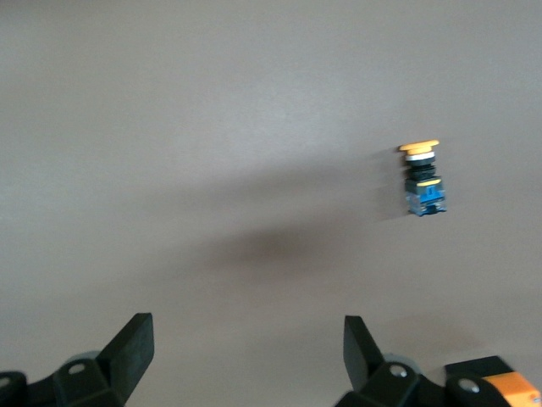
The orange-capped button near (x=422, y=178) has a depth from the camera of 0.353 meters.
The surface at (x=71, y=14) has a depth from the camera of 0.360 meters.
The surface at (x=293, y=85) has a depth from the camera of 0.368 meters.
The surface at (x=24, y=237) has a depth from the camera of 0.403 meters.
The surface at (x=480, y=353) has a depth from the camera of 0.418 meters.
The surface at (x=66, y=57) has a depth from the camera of 0.367 meters.
